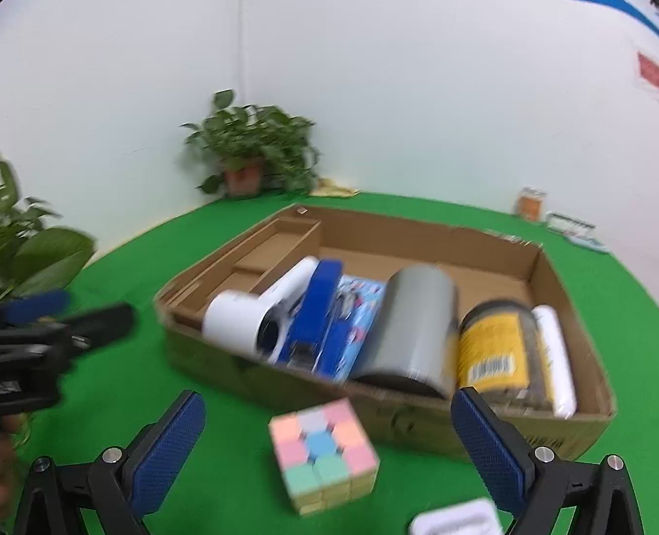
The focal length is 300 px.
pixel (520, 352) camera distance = 18 cm
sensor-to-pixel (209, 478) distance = 18 cm
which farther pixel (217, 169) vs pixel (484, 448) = pixel (217, 169)
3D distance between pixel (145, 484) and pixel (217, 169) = 115 cm
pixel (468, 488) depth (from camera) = 16 cm
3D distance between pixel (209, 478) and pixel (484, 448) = 21 cm
